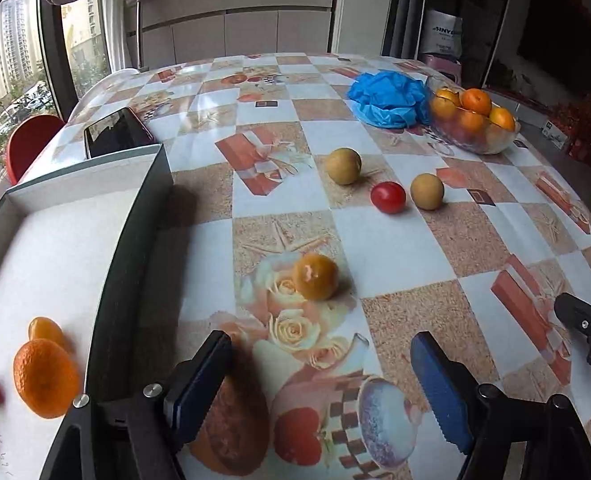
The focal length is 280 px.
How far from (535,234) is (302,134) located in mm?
233

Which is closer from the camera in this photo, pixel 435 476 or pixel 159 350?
pixel 435 476

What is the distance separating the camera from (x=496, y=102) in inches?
67.80

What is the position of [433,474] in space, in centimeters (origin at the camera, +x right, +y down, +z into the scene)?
(5.8, 10.2, 7.6)

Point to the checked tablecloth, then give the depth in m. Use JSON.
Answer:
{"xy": [389, 246], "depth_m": 0.159}

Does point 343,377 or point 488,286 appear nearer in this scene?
point 343,377

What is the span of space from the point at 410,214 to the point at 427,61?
1657mm

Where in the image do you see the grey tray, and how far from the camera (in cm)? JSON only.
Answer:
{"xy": [133, 241], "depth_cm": 12.9}

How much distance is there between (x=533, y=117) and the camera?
70.56 inches

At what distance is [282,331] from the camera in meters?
0.125

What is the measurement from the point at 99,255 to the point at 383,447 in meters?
0.194

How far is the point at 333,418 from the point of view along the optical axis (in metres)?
0.098

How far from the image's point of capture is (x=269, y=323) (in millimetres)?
128

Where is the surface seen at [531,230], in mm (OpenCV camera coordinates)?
(205, -13, 176)

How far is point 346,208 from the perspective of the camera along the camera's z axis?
0.179 meters

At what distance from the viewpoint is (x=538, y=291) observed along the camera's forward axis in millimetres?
137

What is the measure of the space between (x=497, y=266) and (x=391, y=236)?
80 mm

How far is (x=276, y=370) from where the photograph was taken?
0.112 meters

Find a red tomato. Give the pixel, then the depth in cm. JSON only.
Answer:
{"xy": [388, 197], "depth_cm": 16.6}

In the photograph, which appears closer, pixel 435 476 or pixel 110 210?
pixel 435 476
